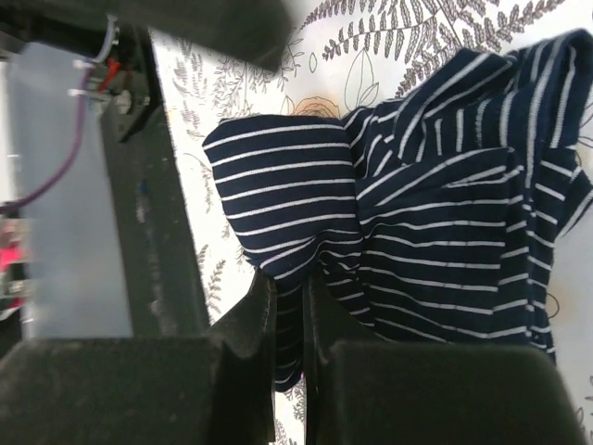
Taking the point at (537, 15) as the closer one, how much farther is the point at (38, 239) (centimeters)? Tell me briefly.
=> Roughly 44.0 cm.
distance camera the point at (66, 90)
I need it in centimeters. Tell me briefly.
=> About 43.8 cm from the camera.
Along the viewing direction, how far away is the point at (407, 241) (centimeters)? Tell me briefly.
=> The camera is 11.5 cm from the point at (407, 241).
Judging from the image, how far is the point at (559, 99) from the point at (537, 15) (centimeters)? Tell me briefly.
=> Roughly 3.2 cm.
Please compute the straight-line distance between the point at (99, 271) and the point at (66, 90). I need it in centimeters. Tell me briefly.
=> It's about 23.6 cm.
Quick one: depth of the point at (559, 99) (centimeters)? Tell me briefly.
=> Roughly 9.7 cm from the viewpoint.
